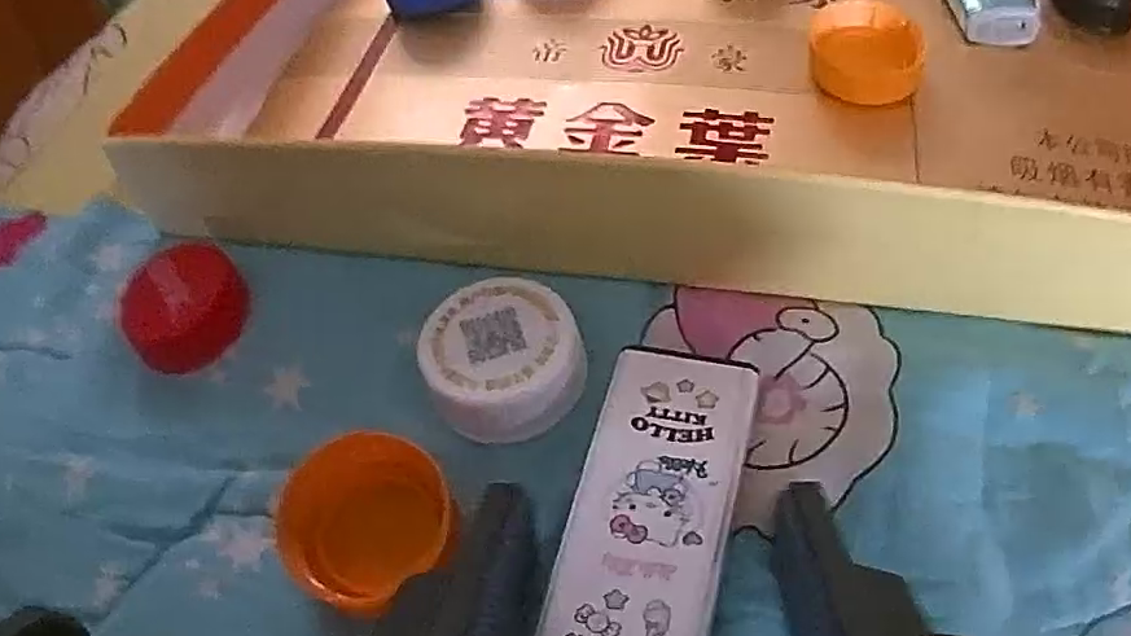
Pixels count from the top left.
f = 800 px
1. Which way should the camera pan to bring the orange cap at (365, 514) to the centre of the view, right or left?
left
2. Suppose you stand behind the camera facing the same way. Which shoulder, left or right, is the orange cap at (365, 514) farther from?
right
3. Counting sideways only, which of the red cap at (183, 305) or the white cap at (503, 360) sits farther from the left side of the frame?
the white cap
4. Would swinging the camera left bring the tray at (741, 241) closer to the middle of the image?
no
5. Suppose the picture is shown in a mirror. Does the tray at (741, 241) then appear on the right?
no
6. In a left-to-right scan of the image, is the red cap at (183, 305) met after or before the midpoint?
before
